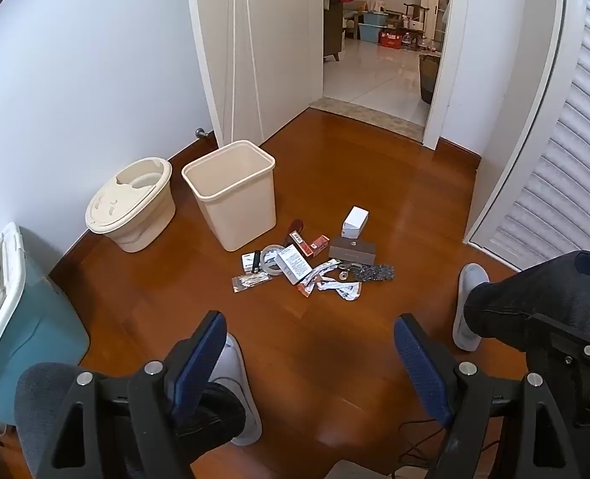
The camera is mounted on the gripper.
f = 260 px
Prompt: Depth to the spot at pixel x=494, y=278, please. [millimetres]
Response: Its depth is about 679 mm.

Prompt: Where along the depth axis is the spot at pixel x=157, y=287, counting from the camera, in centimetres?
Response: 73.9 cm from the camera.

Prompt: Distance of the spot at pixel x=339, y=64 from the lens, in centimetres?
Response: That's 215.9 cm.

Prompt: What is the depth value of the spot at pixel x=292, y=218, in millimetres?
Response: 879 mm.

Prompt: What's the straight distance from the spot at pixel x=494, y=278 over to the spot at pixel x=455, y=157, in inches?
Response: It comes to 27.7 in.

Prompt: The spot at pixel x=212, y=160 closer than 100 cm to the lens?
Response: yes

